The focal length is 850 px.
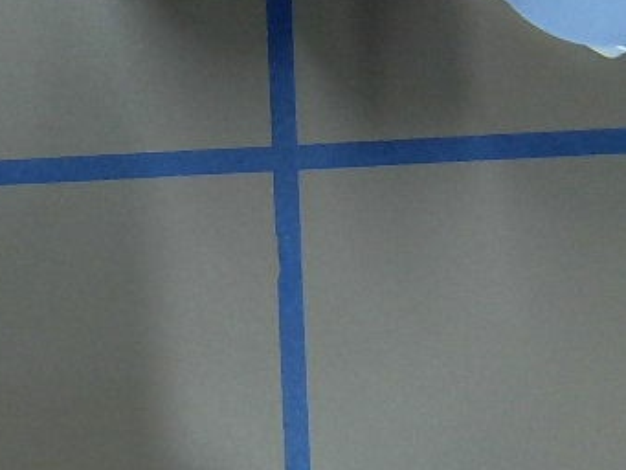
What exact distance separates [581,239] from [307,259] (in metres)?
0.106

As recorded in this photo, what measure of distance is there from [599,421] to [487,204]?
0.095 metres

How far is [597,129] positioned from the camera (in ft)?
1.134

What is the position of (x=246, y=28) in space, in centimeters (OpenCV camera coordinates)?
(-2.6, -8.2, 33.5)

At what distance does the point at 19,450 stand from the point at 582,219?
0.242 metres

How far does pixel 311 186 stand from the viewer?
338 mm

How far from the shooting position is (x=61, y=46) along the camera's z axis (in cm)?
33.0

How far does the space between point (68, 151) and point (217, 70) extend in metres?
0.068

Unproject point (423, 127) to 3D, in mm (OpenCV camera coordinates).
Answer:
(43, -42, 341)

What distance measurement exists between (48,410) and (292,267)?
11.4cm

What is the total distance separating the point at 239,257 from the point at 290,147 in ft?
0.158

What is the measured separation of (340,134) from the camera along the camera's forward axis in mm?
339

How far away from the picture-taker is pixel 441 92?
341 millimetres

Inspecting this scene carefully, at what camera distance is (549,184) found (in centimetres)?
34.5

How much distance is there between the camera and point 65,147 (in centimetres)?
33.1

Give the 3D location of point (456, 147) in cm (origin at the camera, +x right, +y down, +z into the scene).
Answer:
(5.5, -3.4, 34.2)

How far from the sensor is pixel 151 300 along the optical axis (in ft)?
1.098

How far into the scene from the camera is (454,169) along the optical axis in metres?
0.342
